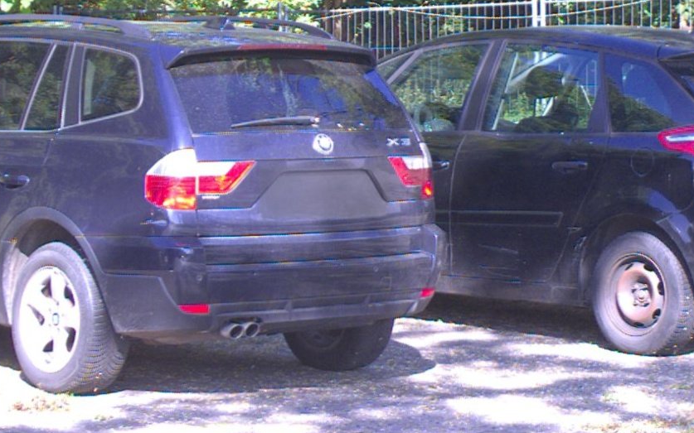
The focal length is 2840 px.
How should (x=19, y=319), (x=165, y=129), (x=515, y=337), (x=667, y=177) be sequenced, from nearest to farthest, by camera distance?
(x=165, y=129)
(x=19, y=319)
(x=667, y=177)
(x=515, y=337)

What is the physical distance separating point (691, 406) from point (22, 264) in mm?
3136

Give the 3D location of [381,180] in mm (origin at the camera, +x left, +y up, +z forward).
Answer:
(-155, 161, 12525)

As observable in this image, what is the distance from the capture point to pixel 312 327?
1235cm

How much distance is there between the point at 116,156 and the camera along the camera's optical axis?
41.1 ft

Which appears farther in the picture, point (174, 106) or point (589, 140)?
point (589, 140)

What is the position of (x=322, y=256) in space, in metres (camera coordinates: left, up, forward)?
(0.11, -0.17, 12.40)

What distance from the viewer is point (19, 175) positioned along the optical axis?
12650 mm

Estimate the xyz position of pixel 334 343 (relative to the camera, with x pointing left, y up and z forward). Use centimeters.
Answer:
(6, -61, 1373)

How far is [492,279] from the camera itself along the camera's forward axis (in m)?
15.1

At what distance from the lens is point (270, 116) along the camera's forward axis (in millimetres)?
12597

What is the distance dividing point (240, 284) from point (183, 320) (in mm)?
294

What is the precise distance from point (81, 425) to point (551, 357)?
3306 mm

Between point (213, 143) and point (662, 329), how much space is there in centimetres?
319

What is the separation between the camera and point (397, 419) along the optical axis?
12.1m

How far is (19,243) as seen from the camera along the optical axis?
12.8 metres

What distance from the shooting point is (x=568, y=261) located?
14821mm

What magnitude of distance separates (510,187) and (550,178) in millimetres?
363

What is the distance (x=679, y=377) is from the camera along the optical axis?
1381cm

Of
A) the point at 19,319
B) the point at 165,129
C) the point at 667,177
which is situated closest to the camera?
the point at 165,129

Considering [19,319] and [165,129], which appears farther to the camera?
[19,319]

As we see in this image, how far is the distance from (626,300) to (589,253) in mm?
345
